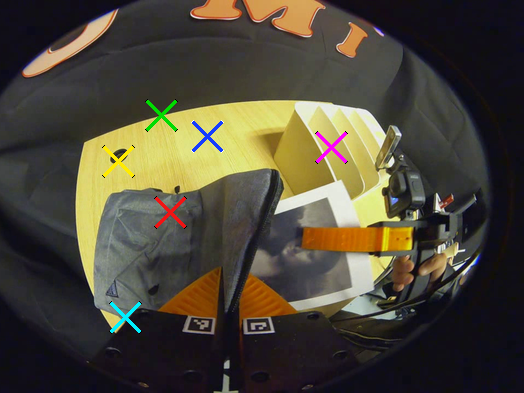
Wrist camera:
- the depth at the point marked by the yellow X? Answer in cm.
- 34.9cm
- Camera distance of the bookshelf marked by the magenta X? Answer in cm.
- 37.6cm
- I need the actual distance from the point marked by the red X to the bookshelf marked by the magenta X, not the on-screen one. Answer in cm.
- 38.6cm
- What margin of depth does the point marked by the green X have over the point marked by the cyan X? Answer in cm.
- 28.3cm
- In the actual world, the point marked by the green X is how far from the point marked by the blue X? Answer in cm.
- 20.2cm
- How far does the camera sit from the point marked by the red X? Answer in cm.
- 29.6cm
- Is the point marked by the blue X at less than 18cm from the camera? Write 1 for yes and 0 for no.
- 0
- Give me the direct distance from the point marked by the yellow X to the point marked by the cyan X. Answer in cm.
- 44.2cm
